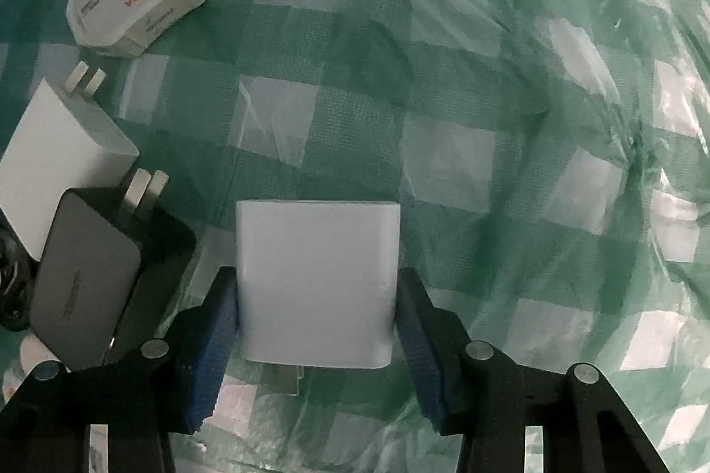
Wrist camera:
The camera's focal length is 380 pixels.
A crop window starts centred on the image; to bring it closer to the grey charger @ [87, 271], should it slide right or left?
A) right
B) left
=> B
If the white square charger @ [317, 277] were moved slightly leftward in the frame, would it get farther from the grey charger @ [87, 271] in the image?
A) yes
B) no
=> B
